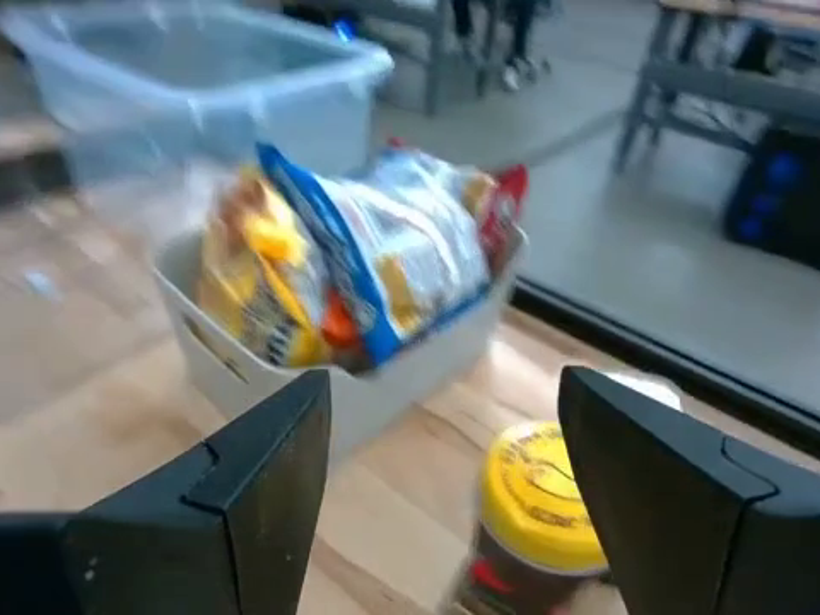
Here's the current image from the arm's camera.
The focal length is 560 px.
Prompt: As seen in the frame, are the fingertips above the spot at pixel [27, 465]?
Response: yes

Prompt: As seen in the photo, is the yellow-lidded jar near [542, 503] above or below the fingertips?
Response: below

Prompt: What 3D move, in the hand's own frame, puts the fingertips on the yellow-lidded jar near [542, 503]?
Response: 3.0cm to the right, then 5.8cm down, then 3.8cm forward

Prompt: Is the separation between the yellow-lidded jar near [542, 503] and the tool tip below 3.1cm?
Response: no

